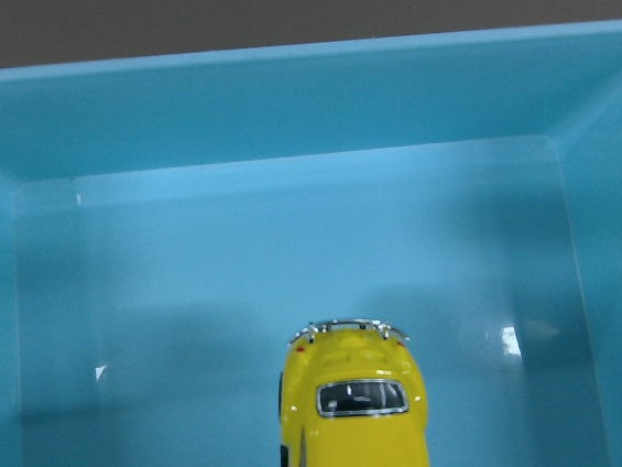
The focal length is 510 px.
<question>the depth at the surface at (91, 386)? Report lengths in meters.</question>
<answer>0.261</answer>
<question>the depth at the surface at (221, 411)? Report lengths in meters.</question>
<answer>0.261</answer>
<question>the depth at the surface at (219, 241)? Report lengths in meters.</question>
<answer>0.274</answer>
<question>the depth at the surface at (23, 285)? Report lengths in meters.</question>
<answer>0.266</answer>
<question>the depth at the surface at (528, 240)? Report lengths in meters.</question>
<answer>0.279</answer>
<question>the depth at the surface at (216, 361)? Report lengths in meters.</question>
<answer>0.264</answer>
<question>For the log: distance between the surface at (341, 235) and the surface at (528, 240)? Report lengths in meters.</question>
<answer>0.104</answer>
